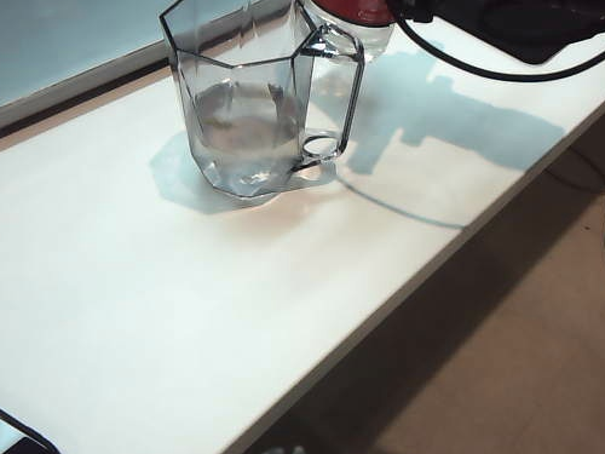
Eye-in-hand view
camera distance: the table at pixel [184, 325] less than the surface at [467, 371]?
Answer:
yes
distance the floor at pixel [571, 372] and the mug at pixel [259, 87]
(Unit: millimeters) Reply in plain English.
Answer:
Best guess: 1101 mm.
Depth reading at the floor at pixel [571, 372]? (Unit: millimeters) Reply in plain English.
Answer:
The camera is 1132 mm from the floor at pixel [571, 372].
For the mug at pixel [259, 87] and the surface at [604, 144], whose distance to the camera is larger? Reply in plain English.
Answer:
The surface at [604, 144] is more distant.
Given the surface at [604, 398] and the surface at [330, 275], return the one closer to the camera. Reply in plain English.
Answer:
The surface at [330, 275] is closest.
